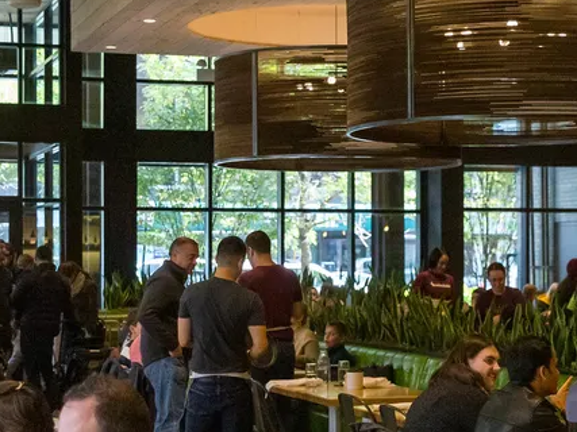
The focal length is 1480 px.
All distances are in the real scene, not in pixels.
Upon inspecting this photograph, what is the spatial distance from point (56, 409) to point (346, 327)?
259cm

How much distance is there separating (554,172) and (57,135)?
7071 millimetres

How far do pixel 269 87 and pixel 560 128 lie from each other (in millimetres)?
2426

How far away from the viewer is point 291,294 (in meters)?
10.6

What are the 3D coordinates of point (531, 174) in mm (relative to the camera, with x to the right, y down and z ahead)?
(3505, -593, 21307)

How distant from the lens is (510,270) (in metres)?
21.3

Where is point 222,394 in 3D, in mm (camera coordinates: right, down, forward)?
(-390, 1058, 8753)

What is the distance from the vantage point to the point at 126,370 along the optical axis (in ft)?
33.4

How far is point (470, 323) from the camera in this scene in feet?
32.7

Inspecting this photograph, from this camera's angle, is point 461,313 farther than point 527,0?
Yes

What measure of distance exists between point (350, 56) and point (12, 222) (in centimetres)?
1429

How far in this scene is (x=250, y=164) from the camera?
31.3 ft

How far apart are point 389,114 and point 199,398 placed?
10.2 ft

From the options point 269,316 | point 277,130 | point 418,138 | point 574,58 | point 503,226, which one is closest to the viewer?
point 574,58

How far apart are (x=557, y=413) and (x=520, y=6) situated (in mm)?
1608

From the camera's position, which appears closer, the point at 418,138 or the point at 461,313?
the point at 418,138

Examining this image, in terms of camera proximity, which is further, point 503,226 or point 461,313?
point 503,226

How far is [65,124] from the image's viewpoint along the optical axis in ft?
65.4

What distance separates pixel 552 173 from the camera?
21.3 m

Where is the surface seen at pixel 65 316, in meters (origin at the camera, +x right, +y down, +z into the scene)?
(-2.00, 0.91, 13.38)

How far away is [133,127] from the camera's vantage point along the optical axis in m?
20.5

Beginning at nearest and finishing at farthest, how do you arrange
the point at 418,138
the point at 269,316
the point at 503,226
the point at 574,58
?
the point at 574,58, the point at 418,138, the point at 269,316, the point at 503,226

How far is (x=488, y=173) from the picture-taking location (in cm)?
2136
